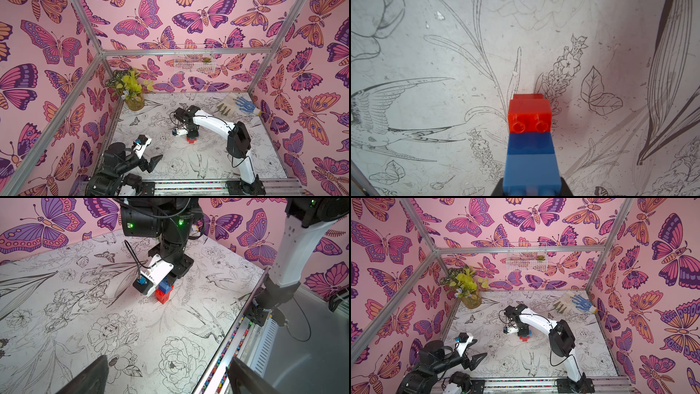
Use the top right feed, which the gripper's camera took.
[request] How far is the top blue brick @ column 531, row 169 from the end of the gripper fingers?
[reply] I estimate 17 millimetres.
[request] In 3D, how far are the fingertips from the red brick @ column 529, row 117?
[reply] It measures 43 millimetres.
